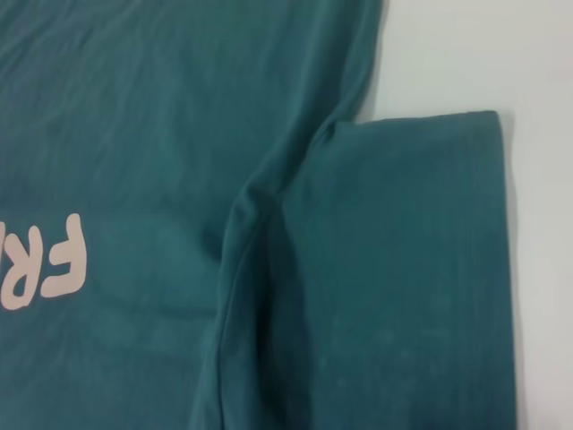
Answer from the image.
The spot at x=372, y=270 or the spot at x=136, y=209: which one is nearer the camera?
Closer: the spot at x=372, y=270
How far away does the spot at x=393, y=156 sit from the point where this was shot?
It's roughly 24.7 centimetres from the lens.
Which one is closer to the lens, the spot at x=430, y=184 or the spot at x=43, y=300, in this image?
The spot at x=430, y=184 is closer to the camera.
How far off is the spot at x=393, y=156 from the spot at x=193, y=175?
It comes to 11.4 centimetres.
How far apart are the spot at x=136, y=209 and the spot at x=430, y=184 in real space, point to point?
~16.8 centimetres
